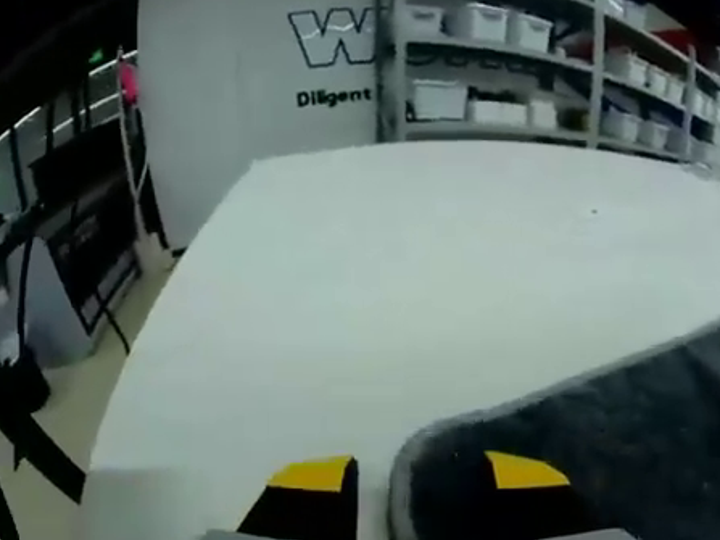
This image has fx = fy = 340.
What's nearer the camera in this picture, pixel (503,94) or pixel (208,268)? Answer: Pixel (208,268).
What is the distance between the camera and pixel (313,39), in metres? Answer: 2.14 metres.
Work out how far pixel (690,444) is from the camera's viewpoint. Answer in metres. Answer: 0.08 metres.
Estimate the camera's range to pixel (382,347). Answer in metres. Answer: 0.19 metres.
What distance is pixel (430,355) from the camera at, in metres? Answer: 0.18 metres.
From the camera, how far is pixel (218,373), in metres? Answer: 0.18 metres.
